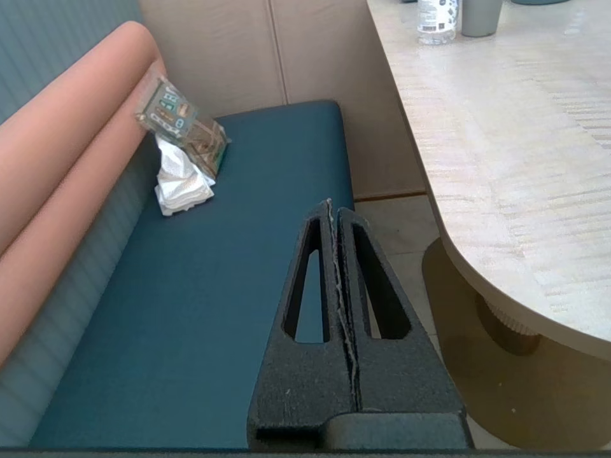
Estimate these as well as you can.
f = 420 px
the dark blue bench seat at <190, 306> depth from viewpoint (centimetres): 75.8
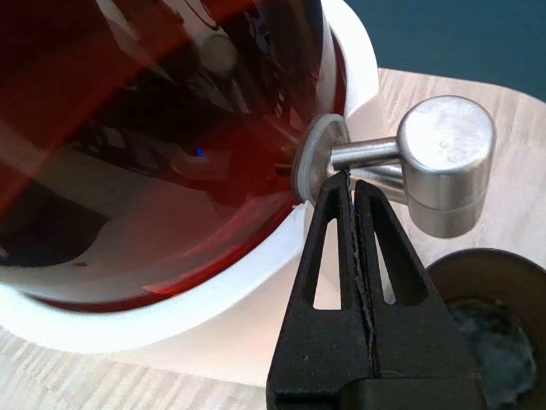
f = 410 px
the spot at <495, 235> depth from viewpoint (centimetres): 35.0
